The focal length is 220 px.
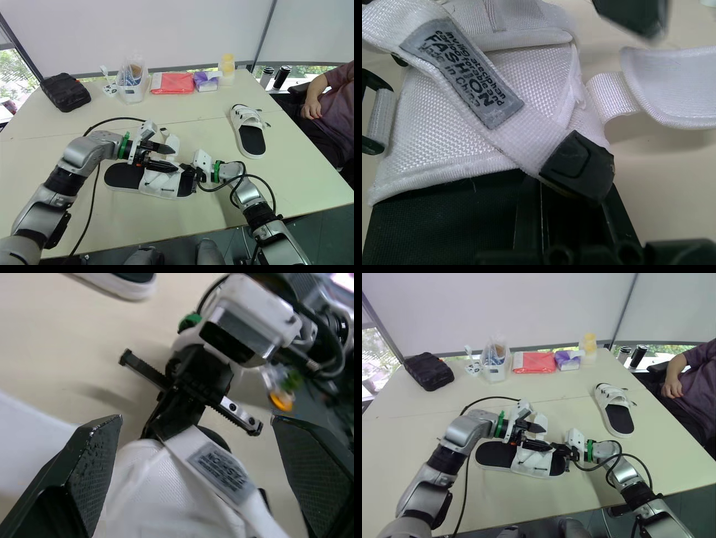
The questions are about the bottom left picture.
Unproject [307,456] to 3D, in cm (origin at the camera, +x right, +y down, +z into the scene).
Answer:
(4.5, 1.8, 7.5)

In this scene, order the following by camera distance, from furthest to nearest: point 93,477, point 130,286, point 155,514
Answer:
1. point 130,286
2. point 155,514
3. point 93,477

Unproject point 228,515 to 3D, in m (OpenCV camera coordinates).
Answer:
(0.024, 0.053, 0.104)

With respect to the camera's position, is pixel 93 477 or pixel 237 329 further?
pixel 237 329

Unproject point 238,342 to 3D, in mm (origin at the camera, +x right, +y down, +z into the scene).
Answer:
(33, -34, 117)

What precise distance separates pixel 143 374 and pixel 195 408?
53mm

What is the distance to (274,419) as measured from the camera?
4.04 inches

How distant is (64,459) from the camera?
0.062 meters

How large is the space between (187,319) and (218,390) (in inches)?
2.94

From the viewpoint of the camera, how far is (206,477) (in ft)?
0.365

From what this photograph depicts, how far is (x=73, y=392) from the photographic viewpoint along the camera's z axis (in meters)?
0.179

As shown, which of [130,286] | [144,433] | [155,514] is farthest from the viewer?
[130,286]

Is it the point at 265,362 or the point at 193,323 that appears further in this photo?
the point at 193,323

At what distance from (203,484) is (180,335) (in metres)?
0.117

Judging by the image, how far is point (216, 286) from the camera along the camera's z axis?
0.195m

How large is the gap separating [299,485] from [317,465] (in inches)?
0.58

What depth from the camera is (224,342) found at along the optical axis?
0.128 meters

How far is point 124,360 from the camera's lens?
0.178m

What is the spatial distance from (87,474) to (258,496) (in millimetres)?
83

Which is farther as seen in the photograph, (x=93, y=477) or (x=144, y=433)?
(x=144, y=433)

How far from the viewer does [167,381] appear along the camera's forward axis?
18.4 cm

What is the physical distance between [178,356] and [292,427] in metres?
0.108

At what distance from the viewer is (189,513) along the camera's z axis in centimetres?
10.8
